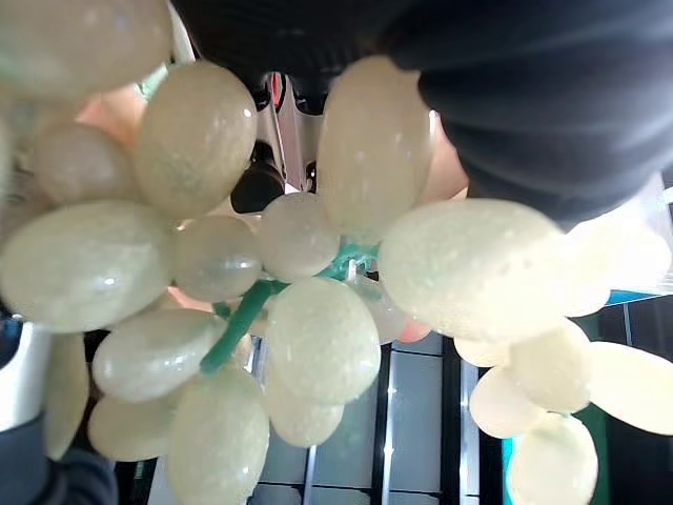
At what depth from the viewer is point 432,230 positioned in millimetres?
70

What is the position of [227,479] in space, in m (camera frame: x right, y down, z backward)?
(-0.027, 0.049, -0.079)

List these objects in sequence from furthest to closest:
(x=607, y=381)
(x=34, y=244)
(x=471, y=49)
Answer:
1. (x=607, y=381)
2. (x=34, y=244)
3. (x=471, y=49)

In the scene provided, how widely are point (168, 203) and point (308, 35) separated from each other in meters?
0.05

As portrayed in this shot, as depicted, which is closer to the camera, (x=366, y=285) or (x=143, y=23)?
(x=143, y=23)

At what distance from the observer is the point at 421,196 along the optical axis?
0.238 feet

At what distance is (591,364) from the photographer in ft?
0.35

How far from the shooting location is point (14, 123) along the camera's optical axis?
0.225 ft

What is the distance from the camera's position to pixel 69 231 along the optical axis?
7.2cm

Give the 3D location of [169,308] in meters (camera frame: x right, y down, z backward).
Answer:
(-0.047, 0.010, -0.091)

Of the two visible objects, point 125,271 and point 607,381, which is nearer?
point 125,271

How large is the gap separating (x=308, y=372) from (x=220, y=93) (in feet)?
0.21

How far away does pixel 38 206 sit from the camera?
0.07 meters

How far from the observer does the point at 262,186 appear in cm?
10.8

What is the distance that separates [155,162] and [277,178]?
4.1 cm

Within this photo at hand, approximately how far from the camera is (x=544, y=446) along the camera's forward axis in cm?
11.4

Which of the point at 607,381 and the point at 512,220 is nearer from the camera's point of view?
the point at 512,220

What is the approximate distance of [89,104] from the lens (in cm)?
7.8

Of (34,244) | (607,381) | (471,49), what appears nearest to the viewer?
(471,49)

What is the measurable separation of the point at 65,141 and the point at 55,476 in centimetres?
9.0

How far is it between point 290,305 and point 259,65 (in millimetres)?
54

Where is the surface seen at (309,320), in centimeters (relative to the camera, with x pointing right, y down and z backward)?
(-0.8, 1.2, -8.0)
